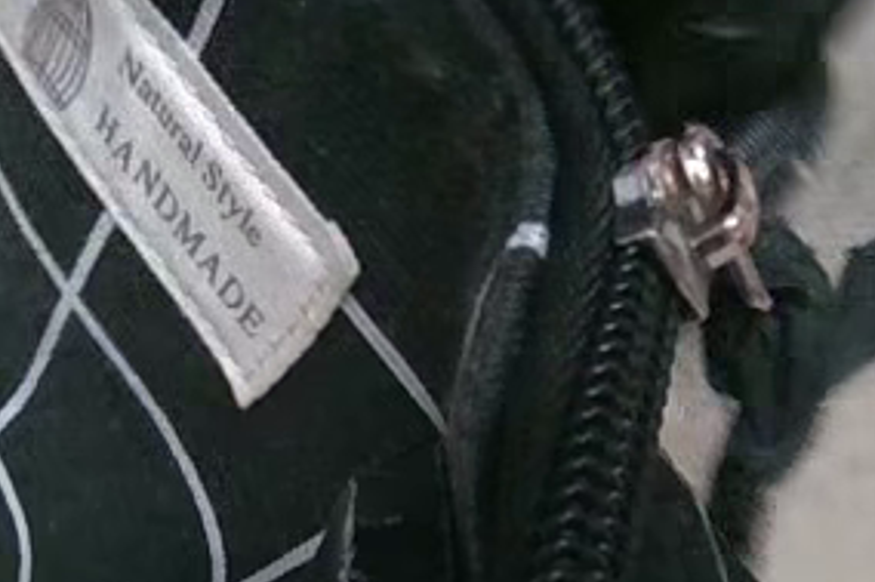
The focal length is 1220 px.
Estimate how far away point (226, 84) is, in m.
0.111
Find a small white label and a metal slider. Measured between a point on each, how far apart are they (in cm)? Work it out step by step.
Small white label: pixel (220, 223), depth ≈ 11.4 cm
Metal slider: pixel (685, 198), depth ≈ 7.3 cm
Offset across the image ≈ 3.4 cm
Depth offset = 11.4 − 7.3 = 4.1 cm
Total distance = √(offset across the image² + depth offset²) = √(3.4² + 4.1²) = 5.3 cm
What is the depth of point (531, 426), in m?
0.073
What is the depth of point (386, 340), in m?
0.100
